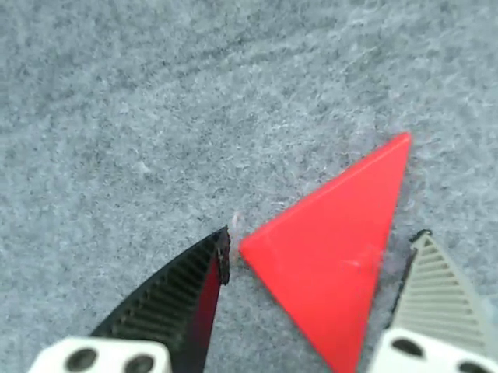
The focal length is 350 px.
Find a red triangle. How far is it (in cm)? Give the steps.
Location: (315, 256)
Edges: (262, 226), (381, 255)
Span in the image = √((381 − 262)² + (255 − 226)²) = 122 px
Physical span ≈ 4.1 cm
Distance from the camera = focal length × physical span ÷ span in the image = 350 × 4.1 ÷ 122 = 11.8 cm
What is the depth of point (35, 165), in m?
0.146
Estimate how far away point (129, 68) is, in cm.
12.6
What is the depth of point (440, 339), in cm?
7.5
